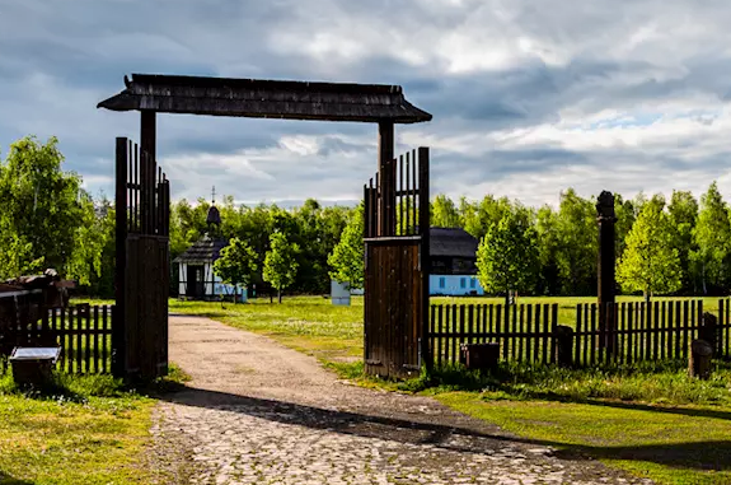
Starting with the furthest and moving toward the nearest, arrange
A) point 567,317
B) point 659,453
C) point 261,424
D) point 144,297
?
point 567,317 > point 144,297 > point 261,424 > point 659,453

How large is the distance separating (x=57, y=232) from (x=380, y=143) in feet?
157

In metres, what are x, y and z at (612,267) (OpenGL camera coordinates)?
(4.41, -0.46, -18.20)

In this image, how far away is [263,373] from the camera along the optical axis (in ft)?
63.8

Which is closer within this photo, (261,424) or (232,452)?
(232,452)

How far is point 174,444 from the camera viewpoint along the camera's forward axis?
11.6m

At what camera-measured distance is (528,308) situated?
17.8 metres

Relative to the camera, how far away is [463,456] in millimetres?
10626

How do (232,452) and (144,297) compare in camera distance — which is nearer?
(232,452)

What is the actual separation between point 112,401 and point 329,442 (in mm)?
5000

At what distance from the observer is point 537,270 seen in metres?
72.3

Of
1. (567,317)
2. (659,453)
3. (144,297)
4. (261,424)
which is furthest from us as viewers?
(567,317)

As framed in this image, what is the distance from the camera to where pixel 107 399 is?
15.7m

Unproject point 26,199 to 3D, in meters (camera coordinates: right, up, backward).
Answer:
(-18.98, 2.45, -61.31)

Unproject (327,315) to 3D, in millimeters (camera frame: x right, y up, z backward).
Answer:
(-1677, -3374, -48906)

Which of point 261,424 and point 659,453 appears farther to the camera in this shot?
point 261,424

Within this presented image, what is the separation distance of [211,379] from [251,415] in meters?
4.79

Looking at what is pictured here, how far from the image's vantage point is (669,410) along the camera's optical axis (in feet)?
46.7

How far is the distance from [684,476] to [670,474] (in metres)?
0.16

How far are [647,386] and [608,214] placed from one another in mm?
3642

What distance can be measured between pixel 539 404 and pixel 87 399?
656 cm

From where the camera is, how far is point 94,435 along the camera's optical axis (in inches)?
480

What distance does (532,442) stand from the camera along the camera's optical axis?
11.5 m
